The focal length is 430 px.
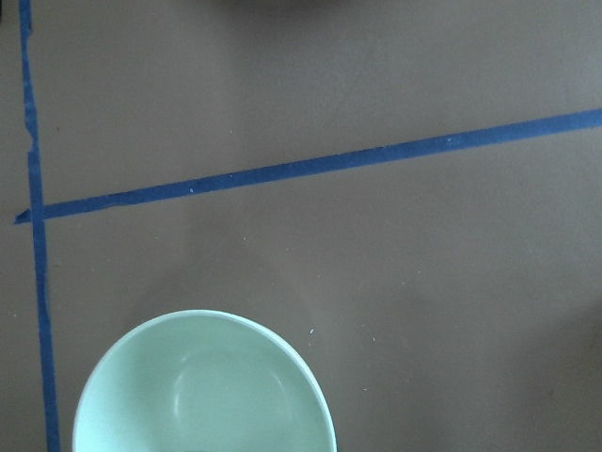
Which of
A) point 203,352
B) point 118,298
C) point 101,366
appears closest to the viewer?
point 101,366

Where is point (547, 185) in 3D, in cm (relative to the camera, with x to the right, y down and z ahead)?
(14.1, -2.3, 25.0)

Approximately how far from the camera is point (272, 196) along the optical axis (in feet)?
0.901

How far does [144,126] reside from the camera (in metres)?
0.292

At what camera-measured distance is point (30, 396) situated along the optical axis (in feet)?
0.954

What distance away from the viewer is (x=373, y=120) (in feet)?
0.879

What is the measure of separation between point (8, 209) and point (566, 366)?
1.212ft

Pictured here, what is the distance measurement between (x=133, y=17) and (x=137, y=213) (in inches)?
5.34

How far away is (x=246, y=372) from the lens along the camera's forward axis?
0.859 feet

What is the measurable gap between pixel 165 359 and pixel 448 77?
239 mm

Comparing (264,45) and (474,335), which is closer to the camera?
(474,335)

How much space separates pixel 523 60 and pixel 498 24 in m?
0.027

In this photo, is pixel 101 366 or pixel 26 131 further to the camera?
pixel 26 131

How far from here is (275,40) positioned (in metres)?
0.282

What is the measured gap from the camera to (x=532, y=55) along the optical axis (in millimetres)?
256

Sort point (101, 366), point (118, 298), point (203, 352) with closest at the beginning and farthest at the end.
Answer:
1. point (101, 366)
2. point (203, 352)
3. point (118, 298)

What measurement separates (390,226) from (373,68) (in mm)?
99

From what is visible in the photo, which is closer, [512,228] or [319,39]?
[512,228]

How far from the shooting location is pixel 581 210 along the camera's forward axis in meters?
0.246

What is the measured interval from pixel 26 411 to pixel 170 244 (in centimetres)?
15.0

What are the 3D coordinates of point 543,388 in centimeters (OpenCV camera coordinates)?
(13.5, 9.2, 24.3)

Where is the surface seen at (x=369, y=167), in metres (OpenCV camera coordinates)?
(0.041, -0.035, 0.267)

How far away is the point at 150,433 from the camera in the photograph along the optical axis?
0.858 feet
